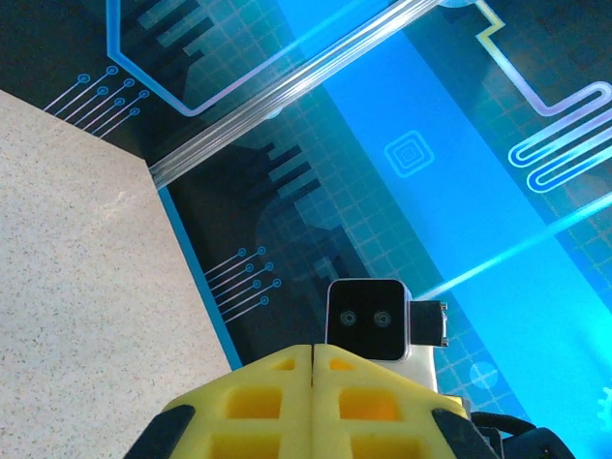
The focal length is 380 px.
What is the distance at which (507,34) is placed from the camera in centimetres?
70.1

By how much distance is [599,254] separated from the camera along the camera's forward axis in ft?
1.983

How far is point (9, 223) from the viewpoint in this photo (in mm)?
423

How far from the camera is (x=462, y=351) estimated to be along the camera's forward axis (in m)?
0.639

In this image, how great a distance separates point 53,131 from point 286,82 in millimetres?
434

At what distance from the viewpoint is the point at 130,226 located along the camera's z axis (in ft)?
2.078

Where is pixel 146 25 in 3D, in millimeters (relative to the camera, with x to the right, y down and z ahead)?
(-237, -303, 554)

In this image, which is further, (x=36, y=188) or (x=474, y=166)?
(x=474, y=166)

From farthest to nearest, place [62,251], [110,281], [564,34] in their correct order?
1. [564,34]
2. [110,281]
3. [62,251]

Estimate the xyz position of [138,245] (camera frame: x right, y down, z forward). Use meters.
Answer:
(-0.279, 0.027, 0.628)

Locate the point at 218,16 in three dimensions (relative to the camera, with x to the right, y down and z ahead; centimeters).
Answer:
(-14.0, -34.1, 59.8)

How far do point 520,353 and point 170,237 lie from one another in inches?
25.88

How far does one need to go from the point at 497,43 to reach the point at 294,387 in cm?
82.6

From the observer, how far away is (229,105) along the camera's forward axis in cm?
78.4

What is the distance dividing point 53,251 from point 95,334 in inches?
4.52

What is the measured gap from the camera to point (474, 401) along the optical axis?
620 mm

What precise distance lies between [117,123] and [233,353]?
1.593 ft

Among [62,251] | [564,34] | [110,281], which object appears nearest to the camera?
[62,251]

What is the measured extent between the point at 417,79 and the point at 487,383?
570mm

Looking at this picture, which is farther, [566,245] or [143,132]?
[143,132]

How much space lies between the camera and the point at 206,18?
592 mm

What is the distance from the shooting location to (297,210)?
76.6cm
